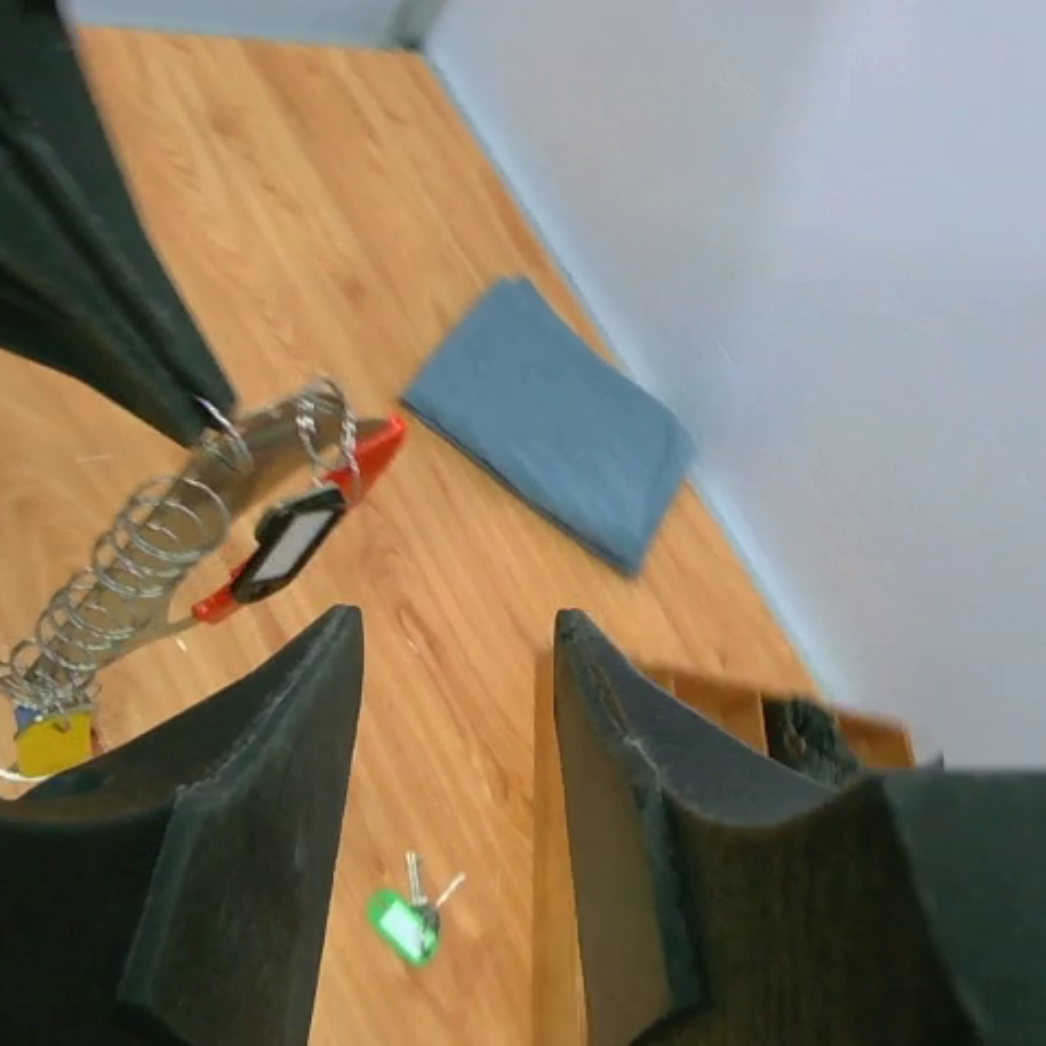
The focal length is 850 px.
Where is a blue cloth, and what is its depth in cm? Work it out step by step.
Position in the image: (515, 391)
Edges: (452, 333), (669, 501)
Span in pixels = √((669 − 452)² + (501 − 333)²) = 274 px
Physical span ≈ 23.6 cm
Distance = focal length × physical span ÷ span in pixels = 850 × 23.6 ÷ 274 = 73.2 cm
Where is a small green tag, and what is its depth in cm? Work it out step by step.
Position in the image: (395, 916)
Edges: (372, 897), (431, 956)
Span in pixels = √((431 − 372)² + (956 − 897)²) = 83 px
Physical span ≈ 4.8 cm
Distance = focal length × physical span ÷ span in pixels = 850 × 4.8 ÷ 83 = 49.2 cm
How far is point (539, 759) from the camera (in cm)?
58.2
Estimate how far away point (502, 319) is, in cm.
75.1
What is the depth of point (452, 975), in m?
0.494
